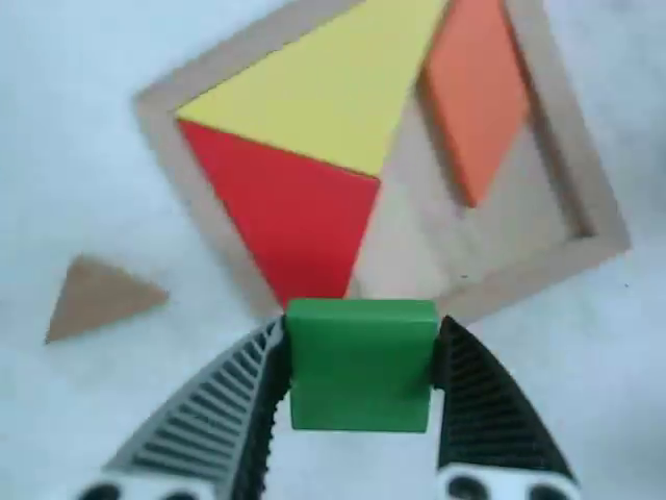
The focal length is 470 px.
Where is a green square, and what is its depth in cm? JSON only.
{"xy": [360, 365], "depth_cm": 12.0}
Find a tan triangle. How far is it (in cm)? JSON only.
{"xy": [100, 296], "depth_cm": 16.7}
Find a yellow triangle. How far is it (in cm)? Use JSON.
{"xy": [322, 89], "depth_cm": 14.5}
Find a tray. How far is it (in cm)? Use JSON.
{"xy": [589, 203], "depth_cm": 15.2}
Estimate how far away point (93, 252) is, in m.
0.17
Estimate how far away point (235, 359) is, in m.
0.10
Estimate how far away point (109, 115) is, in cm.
16.0
